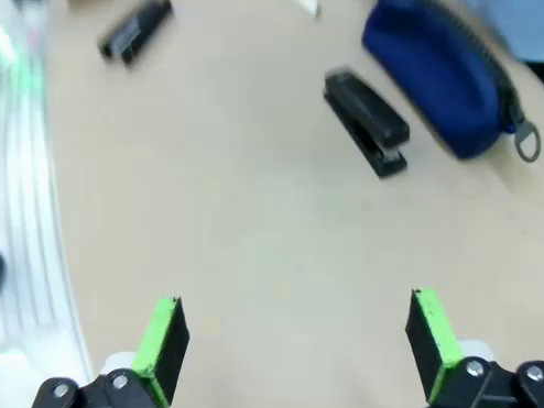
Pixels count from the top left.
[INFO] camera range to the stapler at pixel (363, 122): 35.7 cm
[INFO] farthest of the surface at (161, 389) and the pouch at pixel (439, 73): the pouch at pixel (439, 73)
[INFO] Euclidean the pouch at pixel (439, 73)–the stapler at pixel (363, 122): 10.2 cm
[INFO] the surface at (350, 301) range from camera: 32.1 cm
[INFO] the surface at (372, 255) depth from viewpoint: 33.8 cm
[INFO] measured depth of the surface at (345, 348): 30.4 cm
